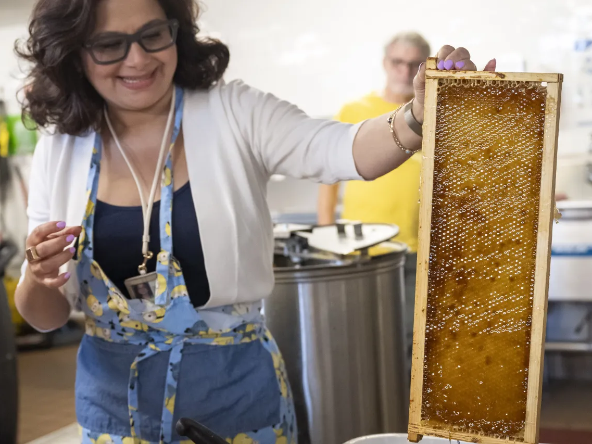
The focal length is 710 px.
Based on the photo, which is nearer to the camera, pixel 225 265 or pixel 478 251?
pixel 478 251

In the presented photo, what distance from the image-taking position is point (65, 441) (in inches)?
85.9

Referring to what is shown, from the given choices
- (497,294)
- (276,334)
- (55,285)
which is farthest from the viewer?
(276,334)

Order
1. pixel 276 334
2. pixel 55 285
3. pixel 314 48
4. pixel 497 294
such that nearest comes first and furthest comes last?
1. pixel 497 294
2. pixel 55 285
3. pixel 276 334
4. pixel 314 48

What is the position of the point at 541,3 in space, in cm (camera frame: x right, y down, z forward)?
(154, -137, 448)

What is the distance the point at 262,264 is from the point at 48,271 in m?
0.41

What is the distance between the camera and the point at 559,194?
4.46 meters

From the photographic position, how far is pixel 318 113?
201 inches

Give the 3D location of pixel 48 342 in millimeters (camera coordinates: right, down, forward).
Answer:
(-2024, 984, 5879)

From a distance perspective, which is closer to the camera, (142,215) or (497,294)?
(497,294)

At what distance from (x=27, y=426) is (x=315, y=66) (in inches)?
116

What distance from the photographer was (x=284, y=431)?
1.48 meters

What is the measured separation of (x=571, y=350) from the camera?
4007 mm

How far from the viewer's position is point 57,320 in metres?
1.55

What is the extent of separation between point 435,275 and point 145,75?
0.73 meters

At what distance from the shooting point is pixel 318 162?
1.34 metres

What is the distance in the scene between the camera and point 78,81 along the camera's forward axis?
152 centimetres

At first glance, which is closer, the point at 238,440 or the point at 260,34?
the point at 238,440

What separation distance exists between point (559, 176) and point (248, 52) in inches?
91.8

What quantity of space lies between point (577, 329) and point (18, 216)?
17.0ft

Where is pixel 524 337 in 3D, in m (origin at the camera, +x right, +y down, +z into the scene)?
(0.32, 0.16, 1.01)

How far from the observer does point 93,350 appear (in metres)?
1.51

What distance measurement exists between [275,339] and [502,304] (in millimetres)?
1071
